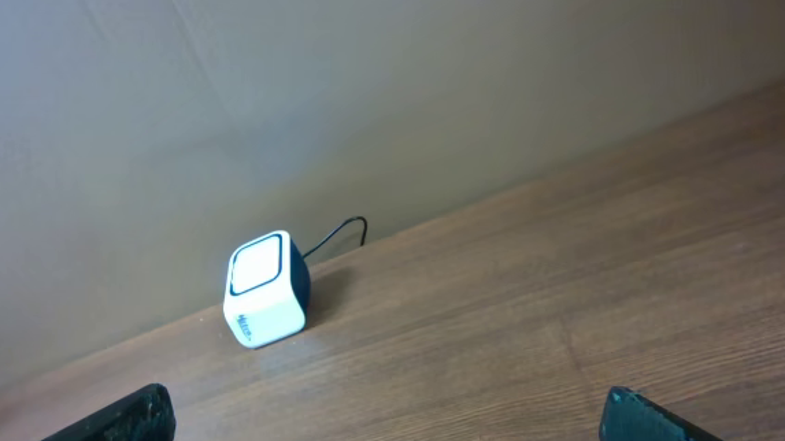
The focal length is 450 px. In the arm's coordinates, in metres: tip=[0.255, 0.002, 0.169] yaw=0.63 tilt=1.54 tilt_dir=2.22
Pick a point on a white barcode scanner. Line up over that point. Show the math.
White barcode scanner: at (269, 273)
Spot straight below the gripper: below the picture
Error right in the picture ≈ -0.208 m
Error up in the picture ≈ 0.379 m
Picture right, in the arm's axes = (cos(yaw), sin(yaw)) = (cos(0.63), sin(0.63)) = (0.808, 0.589)
Picture up, in the arm's axes = (-sin(yaw), cos(yaw)) = (-0.589, 0.808)
Move = error right × picture right + error up × picture up = -0.208 × (0.808, 0.589) + 0.379 × (-0.589, 0.808) = (-0.391, 0.184) m
New position = tip + move = (0.255, 0.002) + (-0.391, 0.184) = (-0.136, 0.186) m
Distance to move = √((-0.391)² + 0.184²) = 0.432 m
Already lined up (within 0.02 m)? 0.432 ≥ 0.02, so no
